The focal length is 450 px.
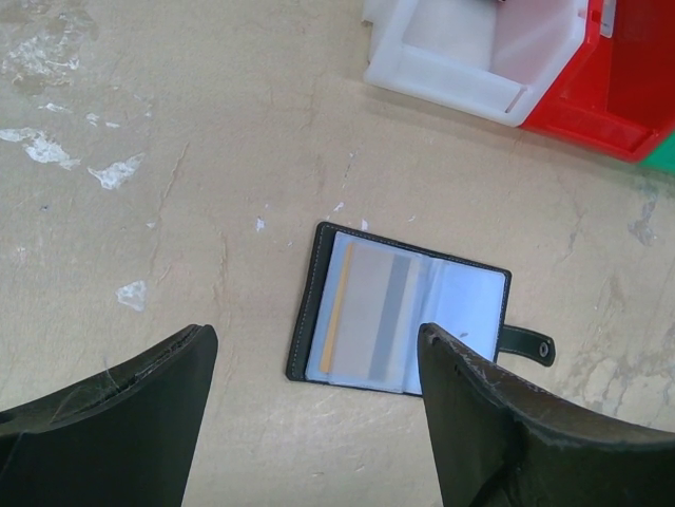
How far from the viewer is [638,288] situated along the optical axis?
400 mm

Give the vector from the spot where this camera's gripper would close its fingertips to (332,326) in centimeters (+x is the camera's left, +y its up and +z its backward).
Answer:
(-0.4, -2.1, -14.4)

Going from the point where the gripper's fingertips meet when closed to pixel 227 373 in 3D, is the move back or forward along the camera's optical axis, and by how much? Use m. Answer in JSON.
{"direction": "forward", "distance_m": 0.130}

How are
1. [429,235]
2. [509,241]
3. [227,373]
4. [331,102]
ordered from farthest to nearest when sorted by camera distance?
1. [509,241]
2. [429,235]
3. [331,102]
4. [227,373]

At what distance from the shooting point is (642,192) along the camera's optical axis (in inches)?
15.87

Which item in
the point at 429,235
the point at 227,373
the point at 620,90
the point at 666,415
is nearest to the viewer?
the point at 227,373

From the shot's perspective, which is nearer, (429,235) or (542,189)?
(429,235)

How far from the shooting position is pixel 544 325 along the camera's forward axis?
36.2 cm

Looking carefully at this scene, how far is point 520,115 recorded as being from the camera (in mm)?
311

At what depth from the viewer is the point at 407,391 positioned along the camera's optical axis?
0.311 metres

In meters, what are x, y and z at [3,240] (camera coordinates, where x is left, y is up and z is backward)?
(0.178, 0.007, -0.239)

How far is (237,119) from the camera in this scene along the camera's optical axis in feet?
0.925

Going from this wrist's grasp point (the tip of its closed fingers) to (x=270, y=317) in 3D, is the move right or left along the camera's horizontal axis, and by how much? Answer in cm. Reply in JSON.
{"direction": "left", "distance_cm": 3.5}

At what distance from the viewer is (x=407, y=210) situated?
12.67 inches

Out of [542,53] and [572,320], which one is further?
[572,320]

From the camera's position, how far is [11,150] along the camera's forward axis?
241mm

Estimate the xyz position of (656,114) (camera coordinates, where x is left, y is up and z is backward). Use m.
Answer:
(-0.243, 0.106, -0.343)

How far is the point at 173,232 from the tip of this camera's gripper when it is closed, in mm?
155

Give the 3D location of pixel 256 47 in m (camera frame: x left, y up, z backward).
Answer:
(0.051, 0.130, -0.286)

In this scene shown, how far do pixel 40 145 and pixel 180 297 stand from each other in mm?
112

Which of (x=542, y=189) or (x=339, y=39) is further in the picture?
(x=542, y=189)

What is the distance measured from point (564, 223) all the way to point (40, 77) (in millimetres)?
378

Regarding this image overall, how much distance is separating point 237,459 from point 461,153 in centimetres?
26.1

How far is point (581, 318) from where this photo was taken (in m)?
0.376

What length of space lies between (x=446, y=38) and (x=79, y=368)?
0.324 meters

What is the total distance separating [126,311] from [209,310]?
46 millimetres

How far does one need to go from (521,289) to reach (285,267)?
0.190 meters
